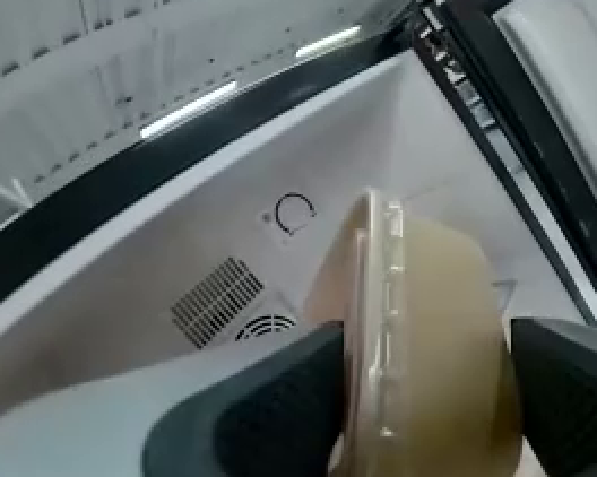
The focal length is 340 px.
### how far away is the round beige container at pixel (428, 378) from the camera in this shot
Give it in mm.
I'd estimate 77 mm.

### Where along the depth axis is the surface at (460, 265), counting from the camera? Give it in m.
0.098 m.

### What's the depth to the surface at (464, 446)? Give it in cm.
Somewhere near 7.3 cm.

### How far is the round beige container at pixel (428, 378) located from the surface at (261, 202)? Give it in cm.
It's about 32.8 cm.

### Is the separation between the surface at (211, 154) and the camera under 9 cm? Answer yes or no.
no

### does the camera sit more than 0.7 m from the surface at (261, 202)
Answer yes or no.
no

